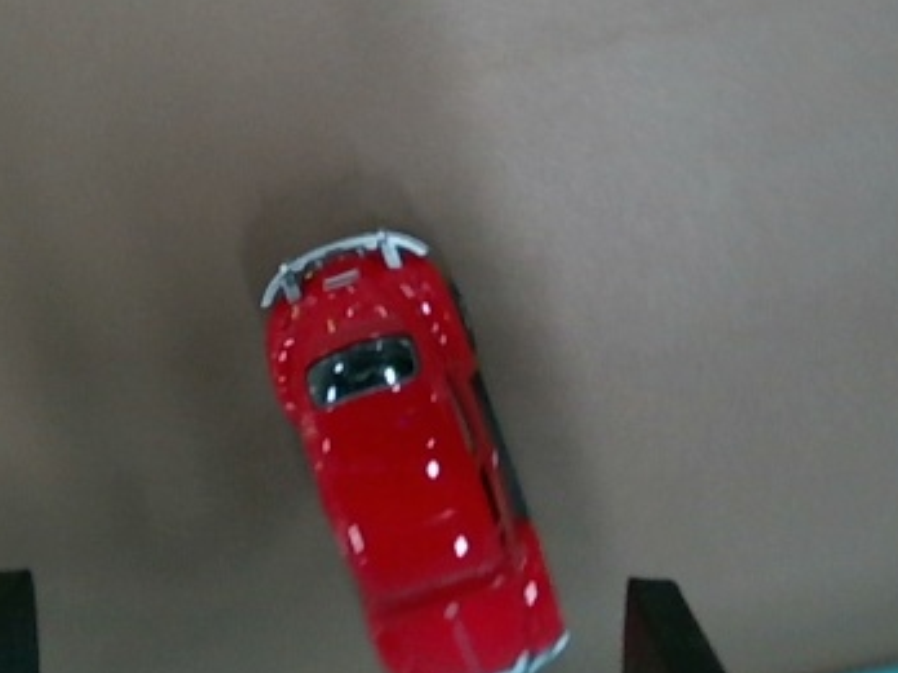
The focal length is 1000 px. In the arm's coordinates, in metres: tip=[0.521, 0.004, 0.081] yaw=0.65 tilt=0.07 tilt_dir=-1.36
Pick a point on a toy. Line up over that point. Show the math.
Toy: pixel (375, 364)
Going straight down, the gripper lands at: (358, 486)
Error right in the image ≈ 0.004 m
Error up in the image ≈ 0.026 m
Image right, in the arm's axes = (cos(yaw), sin(yaw)) = (cos(0.65), sin(0.65)) = (0.796, 0.605)
Image up, in the arm's axes = (-sin(yaw), cos(yaw)) = (-0.605, 0.796)
Move = error right * image right + error up * image up = 0.004 * (0.796, 0.605) + 0.026 * (-0.605, 0.796) = (-0.013, 0.023) m
New position = tip + move = (0.521, 0.004) + (-0.013, 0.023) = (0.508, 0.027) m
Length of the move = sqrt((-0.013)^2 + 0.023^2) = 0.026 m
Lined up before moving (within 0.02 m)? 0.026 >= 0.02, so no
